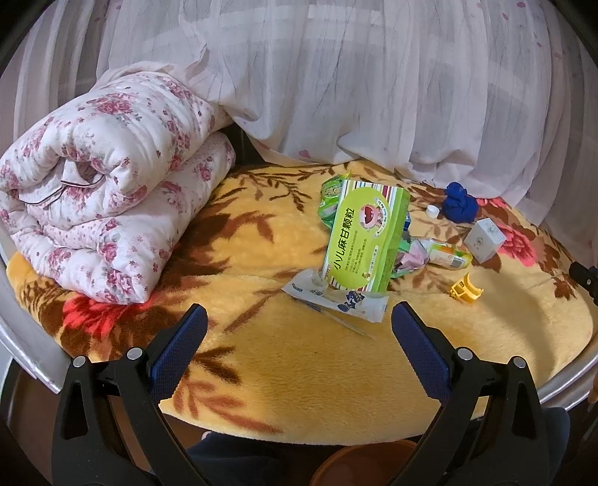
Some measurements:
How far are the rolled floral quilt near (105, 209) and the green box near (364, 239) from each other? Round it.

34 centimetres.

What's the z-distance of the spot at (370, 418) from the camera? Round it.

15 centimetres.

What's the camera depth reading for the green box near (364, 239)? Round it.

26 centimetres.

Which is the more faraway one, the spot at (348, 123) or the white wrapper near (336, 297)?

The spot at (348, 123).

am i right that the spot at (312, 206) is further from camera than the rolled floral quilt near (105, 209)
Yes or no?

Yes.

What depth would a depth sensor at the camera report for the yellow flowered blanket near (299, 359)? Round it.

20 centimetres.

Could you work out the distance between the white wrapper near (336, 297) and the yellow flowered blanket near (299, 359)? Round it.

8 centimetres.

